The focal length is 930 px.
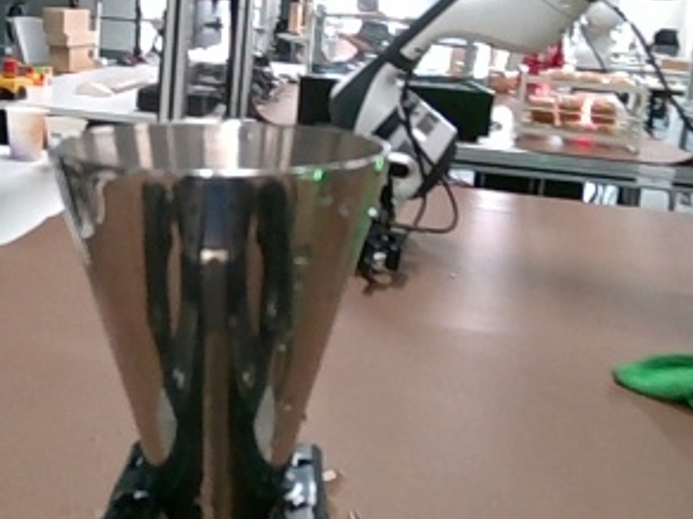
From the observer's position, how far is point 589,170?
7.362ft

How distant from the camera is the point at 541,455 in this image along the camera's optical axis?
68.2 cm

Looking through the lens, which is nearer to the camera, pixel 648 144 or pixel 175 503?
pixel 175 503

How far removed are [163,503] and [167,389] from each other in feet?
0.083

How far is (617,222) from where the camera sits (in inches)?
59.44

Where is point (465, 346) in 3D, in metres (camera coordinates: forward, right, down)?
(0.883, 0.109, 0.080)

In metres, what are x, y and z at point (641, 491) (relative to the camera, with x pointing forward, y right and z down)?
(0.649, 0.197, 0.155)

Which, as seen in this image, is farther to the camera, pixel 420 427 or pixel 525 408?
pixel 525 408

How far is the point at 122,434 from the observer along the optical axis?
635 mm

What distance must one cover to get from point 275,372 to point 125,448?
20.98 inches

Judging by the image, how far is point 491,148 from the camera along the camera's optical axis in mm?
2272

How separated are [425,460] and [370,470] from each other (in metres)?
0.046

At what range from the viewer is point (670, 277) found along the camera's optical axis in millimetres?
1210

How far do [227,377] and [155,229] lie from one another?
0.83 inches

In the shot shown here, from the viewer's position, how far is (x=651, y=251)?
133.2cm

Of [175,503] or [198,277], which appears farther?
[175,503]

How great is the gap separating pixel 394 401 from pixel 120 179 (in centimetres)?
65.3

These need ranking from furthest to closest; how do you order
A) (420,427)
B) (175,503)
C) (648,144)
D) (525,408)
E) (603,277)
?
(648,144)
(603,277)
(525,408)
(420,427)
(175,503)

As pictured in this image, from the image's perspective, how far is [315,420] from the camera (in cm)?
69.8

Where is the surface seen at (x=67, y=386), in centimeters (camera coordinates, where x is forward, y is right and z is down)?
(69.5, -21.1, 9.6)

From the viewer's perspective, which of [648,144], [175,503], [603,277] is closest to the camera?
[175,503]

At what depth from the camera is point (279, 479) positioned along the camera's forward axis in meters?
0.130
